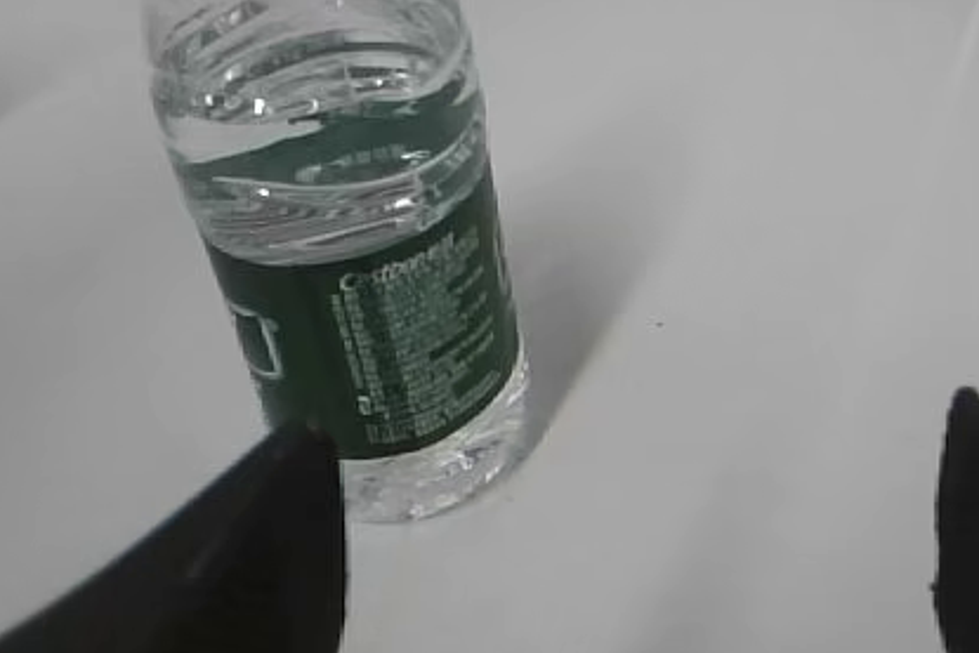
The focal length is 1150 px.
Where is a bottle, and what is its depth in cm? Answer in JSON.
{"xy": [340, 253], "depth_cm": 20.8}
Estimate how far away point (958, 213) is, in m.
0.344
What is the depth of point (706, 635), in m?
0.239
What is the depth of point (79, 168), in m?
0.387
